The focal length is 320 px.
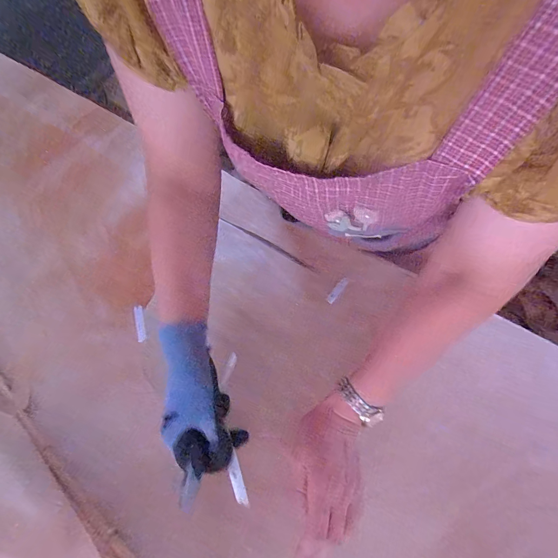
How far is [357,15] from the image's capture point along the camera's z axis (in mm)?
169

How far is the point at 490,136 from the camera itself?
0.18 metres

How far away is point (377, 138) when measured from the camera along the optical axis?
0.23 metres

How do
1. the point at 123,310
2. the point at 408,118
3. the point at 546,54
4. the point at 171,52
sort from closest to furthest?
the point at 546,54 < the point at 408,118 < the point at 171,52 < the point at 123,310

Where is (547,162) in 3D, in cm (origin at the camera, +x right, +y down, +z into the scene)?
(14.3, -6.2, 17.0)

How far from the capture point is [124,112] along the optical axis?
735 mm

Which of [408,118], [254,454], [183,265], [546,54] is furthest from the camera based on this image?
[254,454]

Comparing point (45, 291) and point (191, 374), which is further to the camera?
point (45, 291)

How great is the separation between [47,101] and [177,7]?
0.76m

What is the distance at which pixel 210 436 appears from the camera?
359mm

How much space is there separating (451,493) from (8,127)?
3.662ft

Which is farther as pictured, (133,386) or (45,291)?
(45,291)

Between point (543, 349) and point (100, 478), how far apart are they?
645 mm

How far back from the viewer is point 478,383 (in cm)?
48.2

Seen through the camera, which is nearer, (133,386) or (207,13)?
(207,13)

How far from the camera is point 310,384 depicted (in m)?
0.48

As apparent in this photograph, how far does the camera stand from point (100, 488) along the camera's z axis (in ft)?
1.39

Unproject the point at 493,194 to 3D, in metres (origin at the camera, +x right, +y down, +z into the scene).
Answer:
(0.144, -0.057, 0.216)

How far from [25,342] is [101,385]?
15.3cm

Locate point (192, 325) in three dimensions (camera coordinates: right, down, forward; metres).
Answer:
(-0.106, 0.057, 0.396)

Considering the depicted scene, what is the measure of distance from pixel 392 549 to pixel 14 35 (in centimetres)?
92.1

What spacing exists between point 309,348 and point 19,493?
0.42 m

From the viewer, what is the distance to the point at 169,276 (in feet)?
1.27
